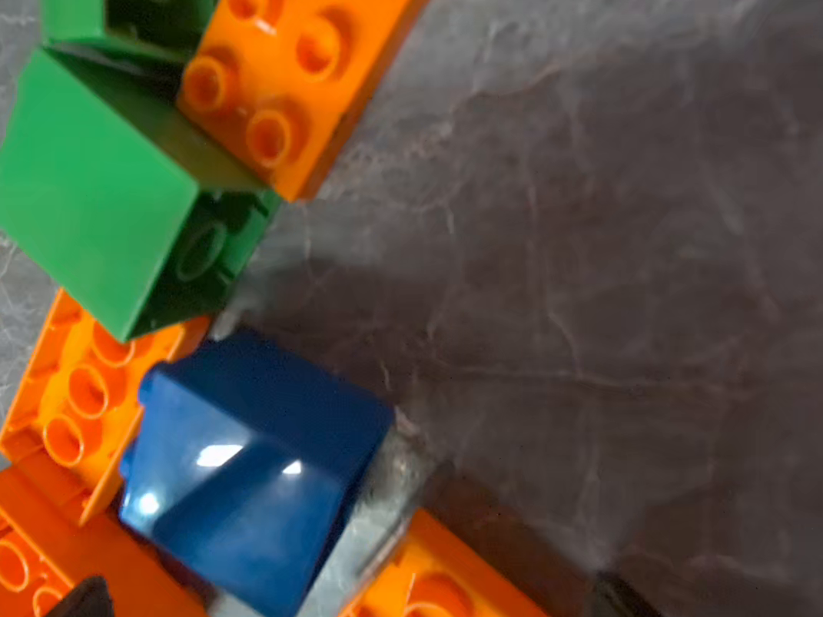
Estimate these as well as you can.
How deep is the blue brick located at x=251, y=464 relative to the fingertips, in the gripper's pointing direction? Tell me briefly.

Approximately 6 millimeters.

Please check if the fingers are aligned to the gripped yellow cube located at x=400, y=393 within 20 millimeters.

I can't tell, because I don't see any gripped yellow cube.

